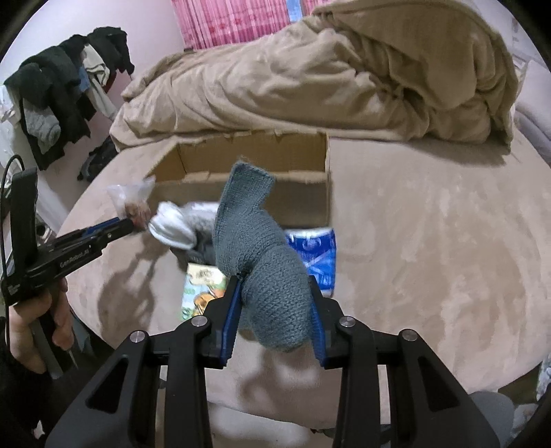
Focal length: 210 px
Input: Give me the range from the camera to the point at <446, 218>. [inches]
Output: Around 8.5 in.
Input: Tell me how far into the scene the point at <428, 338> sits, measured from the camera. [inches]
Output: The point at <428, 338> sits about 5.6 in away.
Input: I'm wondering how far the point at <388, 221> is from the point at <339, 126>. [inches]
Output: Best guess: 8.9 in.
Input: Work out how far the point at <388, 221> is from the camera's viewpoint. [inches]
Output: I'd say 9.2 in.
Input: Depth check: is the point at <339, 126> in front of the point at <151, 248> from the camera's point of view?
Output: No
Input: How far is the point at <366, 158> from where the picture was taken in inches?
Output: Approximately 12.7 in.
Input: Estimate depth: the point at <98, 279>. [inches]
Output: I'd estimate 10.1 in.
